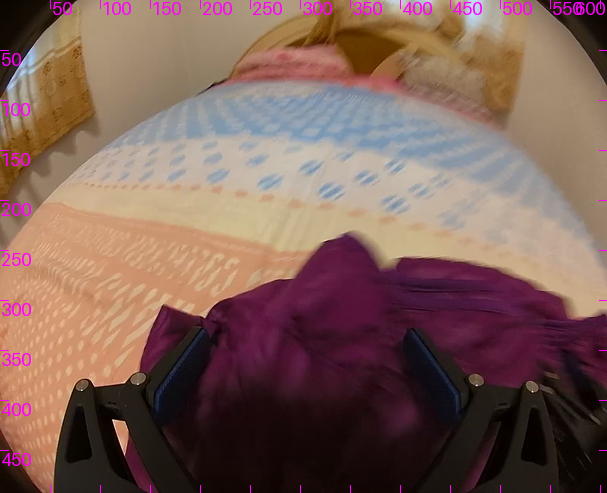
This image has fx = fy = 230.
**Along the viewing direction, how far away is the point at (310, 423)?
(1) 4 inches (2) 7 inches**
1

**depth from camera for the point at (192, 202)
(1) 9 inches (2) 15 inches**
1

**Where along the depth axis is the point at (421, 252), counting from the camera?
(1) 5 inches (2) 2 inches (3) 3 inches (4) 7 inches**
4

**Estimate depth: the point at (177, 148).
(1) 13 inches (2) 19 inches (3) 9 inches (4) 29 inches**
1

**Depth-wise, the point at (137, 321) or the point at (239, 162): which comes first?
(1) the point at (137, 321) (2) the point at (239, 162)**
1

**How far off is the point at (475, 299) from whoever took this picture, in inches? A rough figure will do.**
5 inches

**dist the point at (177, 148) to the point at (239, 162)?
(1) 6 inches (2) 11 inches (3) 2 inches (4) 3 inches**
1

